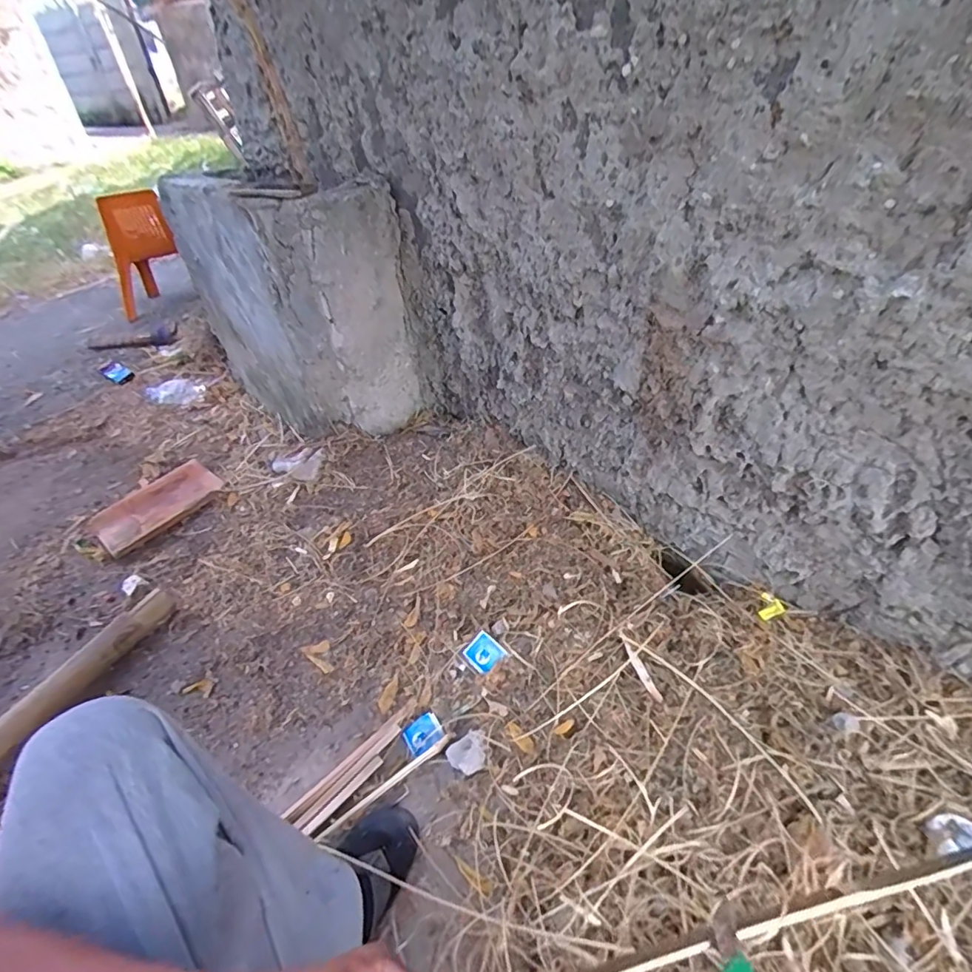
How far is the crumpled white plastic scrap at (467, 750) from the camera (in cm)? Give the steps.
Edges: (450, 765), (486, 738)
True size ≈ 7.1 cm
Apparent size = √((486 - 450)² + (765 - 738)²) = 45 px
Focal length ≈ 530 px
Depth = focal length · true size / apparent size = 530 · 7.1 / 45 = 83.6 cm
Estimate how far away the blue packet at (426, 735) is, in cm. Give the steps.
Edges: (406, 747), (440, 722)
True size ≈ 7.0 cm
Apparent size = √((440 - 406)² + (747 - 722)²) = 42 px
Depth = focal length · true size / apparent size = 530 · 7.0 / 42 = 88.3 cm
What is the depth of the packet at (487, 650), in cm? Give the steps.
Edges: (496, 640), (470, 666)
True size ≈ 6.5 cm
Apparent size = √((496 - 470)² + (666 - 640)²) = 37 px
Depth = focal length · true size / apparent size = 530 · 6.5 / 37 = 93.1 cm
